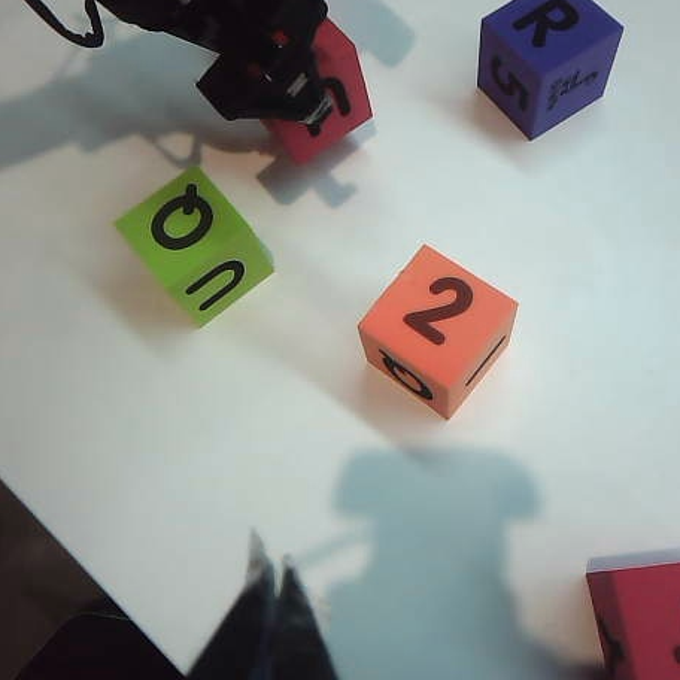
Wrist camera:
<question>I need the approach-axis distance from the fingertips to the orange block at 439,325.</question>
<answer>The forward offset of the orange block at 439,325 from the gripper's fingertips along the gripper's pointing direction is 18.8 cm.</answer>
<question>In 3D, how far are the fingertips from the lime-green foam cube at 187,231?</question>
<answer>The distance from the fingertips to the lime-green foam cube at 187,231 is 25.6 cm.</answer>
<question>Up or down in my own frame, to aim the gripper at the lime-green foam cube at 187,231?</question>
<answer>To aim directly at the lime-green foam cube at 187,231, the end effector must shift, in its own frame, down.</answer>
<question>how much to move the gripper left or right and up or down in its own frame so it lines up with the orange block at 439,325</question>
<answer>Aligning the claw with the orange block at 439,325 in the end effector's frame takes 4.8 cm to the right and 7.4 cm down.</answer>
